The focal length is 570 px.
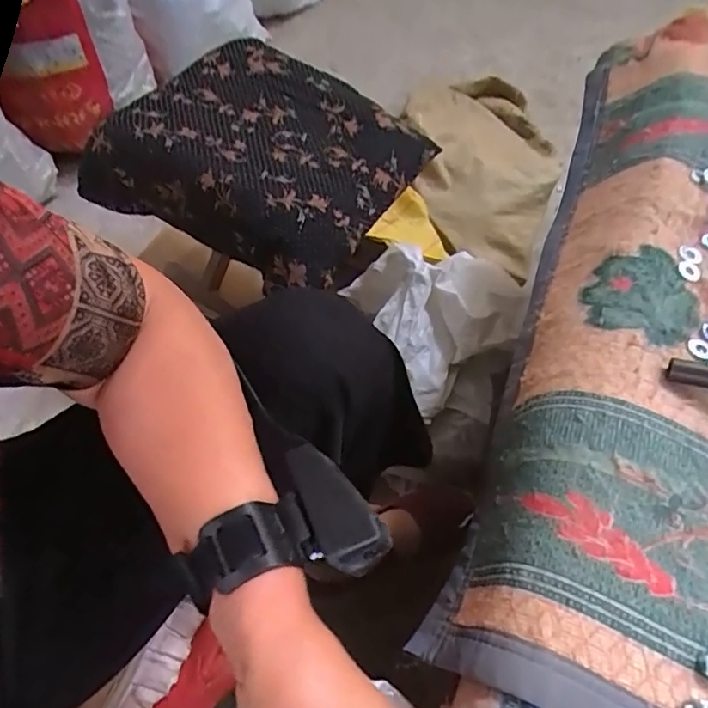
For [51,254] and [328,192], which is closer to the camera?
[51,254]

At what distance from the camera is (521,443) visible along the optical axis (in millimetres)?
395

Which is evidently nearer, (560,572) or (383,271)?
(560,572)

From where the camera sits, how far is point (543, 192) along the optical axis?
107.8cm

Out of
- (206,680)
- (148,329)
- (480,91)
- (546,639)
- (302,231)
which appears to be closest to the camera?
(546,639)

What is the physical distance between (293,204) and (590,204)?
0.314 metres

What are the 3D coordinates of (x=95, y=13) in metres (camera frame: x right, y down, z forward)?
(-0.407, -0.537, 0.896)

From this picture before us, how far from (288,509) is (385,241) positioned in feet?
2.239

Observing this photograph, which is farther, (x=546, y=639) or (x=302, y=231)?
(x=302, y=231)

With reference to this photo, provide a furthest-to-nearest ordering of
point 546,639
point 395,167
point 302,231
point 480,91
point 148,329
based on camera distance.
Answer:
1. point 480,91
2. point 395,167
3. point 302,231
4. point 148,329
5. point 546,639

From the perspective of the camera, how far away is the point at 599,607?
309 millimetres

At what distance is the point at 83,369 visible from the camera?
0.306 m

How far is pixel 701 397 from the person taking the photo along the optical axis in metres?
0.385

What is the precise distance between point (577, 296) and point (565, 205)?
6.50 inches

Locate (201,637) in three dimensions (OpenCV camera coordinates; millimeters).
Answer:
(-126, 235, 472)

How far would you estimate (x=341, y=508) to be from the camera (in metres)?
0.288

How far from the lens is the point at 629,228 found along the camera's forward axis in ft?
1.549

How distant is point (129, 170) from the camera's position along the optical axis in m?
0.697

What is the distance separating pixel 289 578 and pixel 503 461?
0.632 ft

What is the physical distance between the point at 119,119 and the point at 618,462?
0.681 metres

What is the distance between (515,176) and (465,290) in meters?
0.358

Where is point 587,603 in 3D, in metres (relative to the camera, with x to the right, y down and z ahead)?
(0.126, 0.135, 0.308)

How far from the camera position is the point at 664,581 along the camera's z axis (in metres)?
0.321
